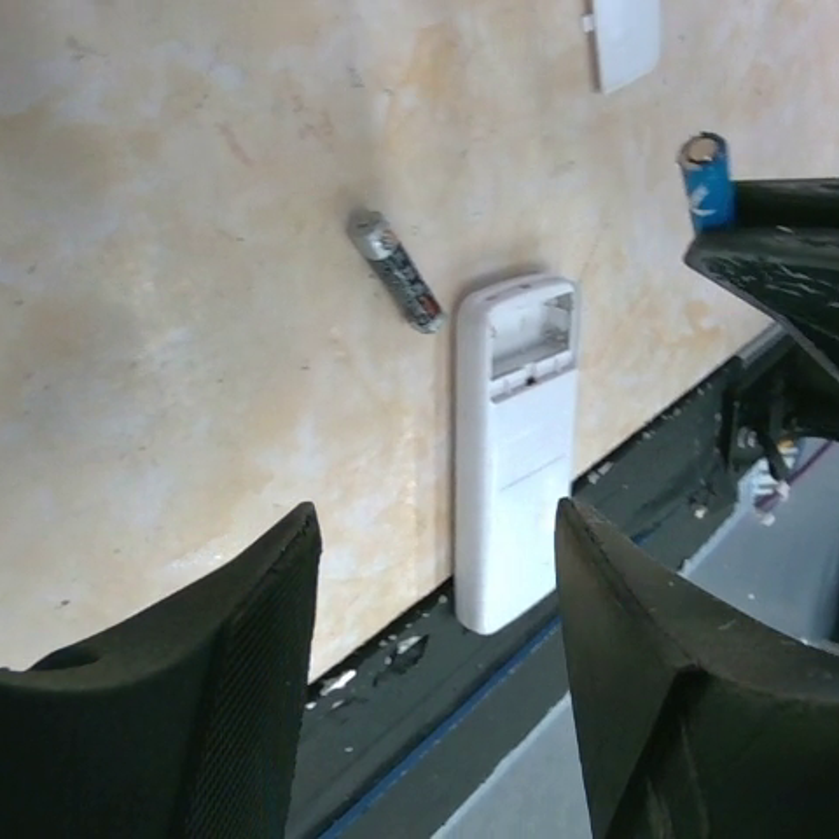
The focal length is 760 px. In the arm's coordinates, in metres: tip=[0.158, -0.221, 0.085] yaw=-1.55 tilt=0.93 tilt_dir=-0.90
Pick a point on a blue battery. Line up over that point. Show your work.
Blue battery: pixel (705, 149)
Spot straight below the gripper: (235, 424)
Offset right in the picture ~ 0.067 m
Offset up in the picture ~ 0.068 m
Picture right, in the arm's axes = (cos(yaw), sin(yaw)) = (cos(-1.55), sin(-1.55)) = (0.021, -1.000)
Picture up, in the arm's axes = (-sin(yaw), cos(yaw)) = (1.000, 0.021)
Move = offset right * picture right + offset up * picture up = 0.067 * (0.021, -1.000) + 0.068 * (1.000, 0.021) = (0.069, -0.066) m
Goal = tip + move = (0.158, -0.221) + (0.069, -0.066) = (0.227, -0.287) m
Length of the move = sqrt(0.069**2 + (-0.066)**2) = 0.095 m
Lined up to begin with (within 0.02 m)? 0.095 >= 0.02, so no
